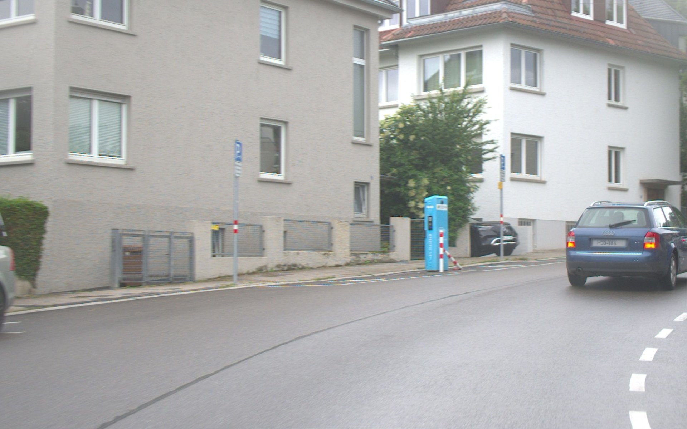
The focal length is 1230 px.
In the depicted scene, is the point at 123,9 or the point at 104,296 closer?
the point at 104,296

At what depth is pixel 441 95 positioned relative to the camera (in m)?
36.5

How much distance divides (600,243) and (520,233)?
18351mm

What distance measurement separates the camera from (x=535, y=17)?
40928 millimetres

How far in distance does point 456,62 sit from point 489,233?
26.5ft

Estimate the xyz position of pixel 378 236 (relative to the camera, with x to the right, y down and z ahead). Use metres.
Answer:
(1.06, 0.75, 34.70)

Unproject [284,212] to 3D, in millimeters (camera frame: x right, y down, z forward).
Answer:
(-1444, 74, 31484)

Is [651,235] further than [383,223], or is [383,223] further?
[383,223]

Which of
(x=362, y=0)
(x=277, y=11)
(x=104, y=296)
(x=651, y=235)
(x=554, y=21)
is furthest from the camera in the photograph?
(x=554, y=21)

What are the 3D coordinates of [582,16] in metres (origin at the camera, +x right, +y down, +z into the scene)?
(8.54, -6.80, 43.37)

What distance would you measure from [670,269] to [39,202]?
441 inches

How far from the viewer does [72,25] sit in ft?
85.4

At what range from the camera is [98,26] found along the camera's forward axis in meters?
26.6

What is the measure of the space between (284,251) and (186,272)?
263 cm

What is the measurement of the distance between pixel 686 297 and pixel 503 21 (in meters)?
22.7

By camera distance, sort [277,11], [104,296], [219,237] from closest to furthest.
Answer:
[104,296] → [219,237] → [277,11]

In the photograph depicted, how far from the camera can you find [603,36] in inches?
1705

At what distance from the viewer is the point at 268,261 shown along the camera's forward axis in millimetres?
29406

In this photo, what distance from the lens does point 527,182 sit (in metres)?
40.7

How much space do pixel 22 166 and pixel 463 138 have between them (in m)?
14.4

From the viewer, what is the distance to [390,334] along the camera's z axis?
13.6m

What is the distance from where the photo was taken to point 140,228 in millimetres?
27363

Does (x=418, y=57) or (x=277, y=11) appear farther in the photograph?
(x=418, y=57)
